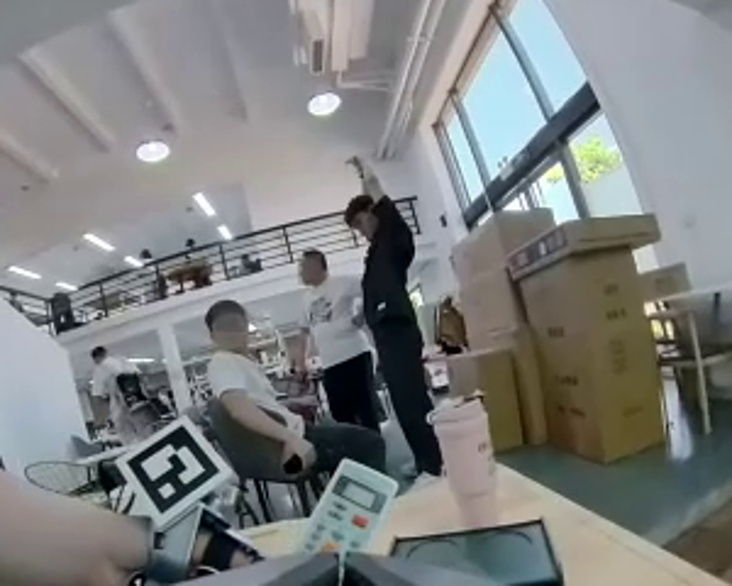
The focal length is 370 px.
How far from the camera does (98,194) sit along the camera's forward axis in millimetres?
6295

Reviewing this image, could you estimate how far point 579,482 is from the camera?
1557mm

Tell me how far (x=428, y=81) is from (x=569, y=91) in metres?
2.945

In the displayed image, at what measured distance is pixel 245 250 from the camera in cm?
720.3

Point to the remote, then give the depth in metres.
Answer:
[350,511], 0.271 metres

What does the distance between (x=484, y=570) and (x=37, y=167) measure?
8491mm

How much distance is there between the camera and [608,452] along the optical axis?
163.9cm

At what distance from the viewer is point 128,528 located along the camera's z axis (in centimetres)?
20.8

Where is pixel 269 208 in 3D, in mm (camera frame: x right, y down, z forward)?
(-1846, -1677, 7113)

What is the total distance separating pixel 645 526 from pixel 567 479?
0.582 m

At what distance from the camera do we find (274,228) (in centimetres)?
702.6

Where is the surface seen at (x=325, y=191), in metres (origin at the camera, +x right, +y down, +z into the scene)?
(-0.775, -2.019, 7.338)

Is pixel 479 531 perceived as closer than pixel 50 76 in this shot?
Yes

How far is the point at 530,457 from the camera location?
2.034 metres

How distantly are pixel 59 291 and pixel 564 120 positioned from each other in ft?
30.740

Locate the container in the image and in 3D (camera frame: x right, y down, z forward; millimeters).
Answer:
(479,553), at (173, 366, 437)

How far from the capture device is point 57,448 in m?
3.240

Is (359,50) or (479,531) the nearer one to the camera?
(479,531)

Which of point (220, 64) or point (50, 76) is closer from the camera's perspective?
point (50, 76)
